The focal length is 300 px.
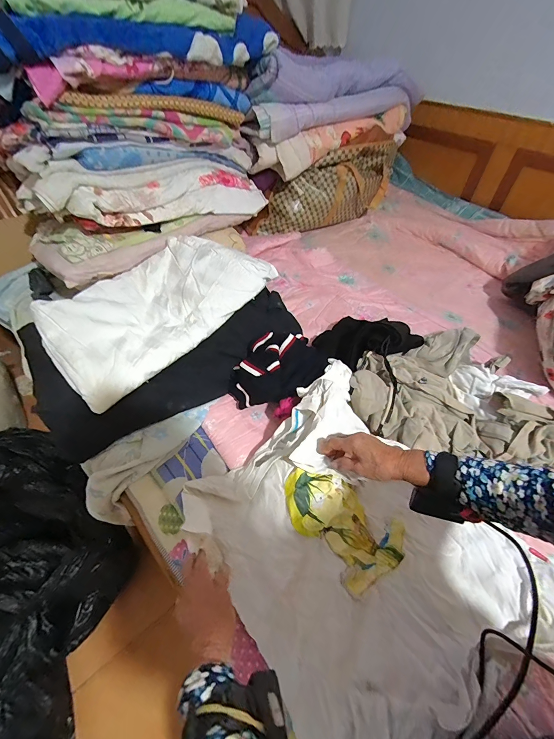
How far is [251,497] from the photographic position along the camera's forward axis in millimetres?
558

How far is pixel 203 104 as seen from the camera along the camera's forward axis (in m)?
0.78

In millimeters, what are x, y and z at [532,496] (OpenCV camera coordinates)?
(290, 144, 345)

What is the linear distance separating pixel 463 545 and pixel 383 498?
151 millimetres

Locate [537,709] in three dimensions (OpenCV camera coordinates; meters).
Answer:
(0.335, 0.438, 0.392)

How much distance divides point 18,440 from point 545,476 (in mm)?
1325

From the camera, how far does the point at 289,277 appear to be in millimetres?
1061

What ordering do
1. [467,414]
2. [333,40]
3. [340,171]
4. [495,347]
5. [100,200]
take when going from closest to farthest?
[467,414] → [100,200] → [495,347] → [340,171] → [333,40]

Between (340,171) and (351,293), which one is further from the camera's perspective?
(340,171)

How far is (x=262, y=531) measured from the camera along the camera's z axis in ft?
1.68

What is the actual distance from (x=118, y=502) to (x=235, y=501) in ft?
0.91

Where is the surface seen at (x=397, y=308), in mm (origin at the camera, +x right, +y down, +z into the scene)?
(375, -190, 944)

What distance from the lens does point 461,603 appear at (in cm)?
46.9

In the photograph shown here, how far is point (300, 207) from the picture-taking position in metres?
1.16

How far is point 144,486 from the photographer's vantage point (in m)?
0.60

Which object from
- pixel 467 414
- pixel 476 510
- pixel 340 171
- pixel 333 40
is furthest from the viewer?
pixel 333 40

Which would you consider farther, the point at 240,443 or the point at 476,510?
the point at 240,443

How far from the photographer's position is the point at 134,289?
2.531 feet

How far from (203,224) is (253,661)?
1.01 meters

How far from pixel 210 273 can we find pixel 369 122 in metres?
0.90

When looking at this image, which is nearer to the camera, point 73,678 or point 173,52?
point 173,52

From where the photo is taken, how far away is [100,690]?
0.75 meters

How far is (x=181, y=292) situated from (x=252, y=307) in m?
0.18
